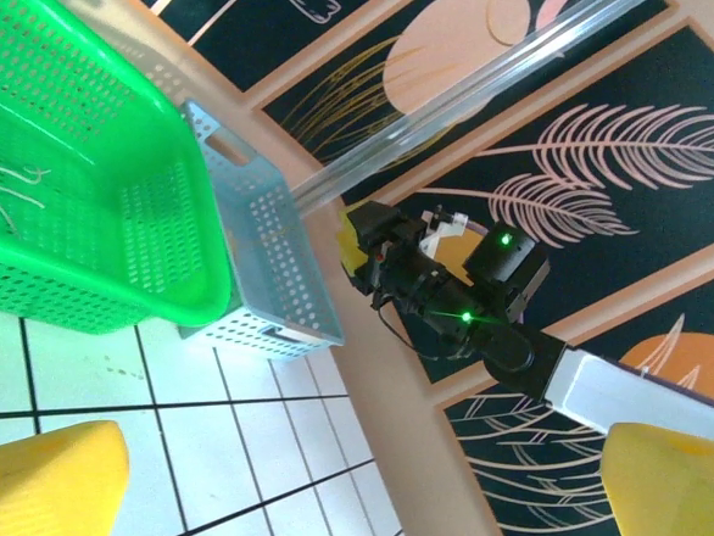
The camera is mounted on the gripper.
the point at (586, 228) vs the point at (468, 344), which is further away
Looks like the point at (586, 228).

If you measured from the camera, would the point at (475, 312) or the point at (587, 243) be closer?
The point at (475, 312), it seems.

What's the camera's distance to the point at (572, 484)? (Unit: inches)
It's roughly 26.1 in from the lens.

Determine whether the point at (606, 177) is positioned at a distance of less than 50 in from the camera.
Yes.

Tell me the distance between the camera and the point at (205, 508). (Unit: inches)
Depth: 15.0 in.

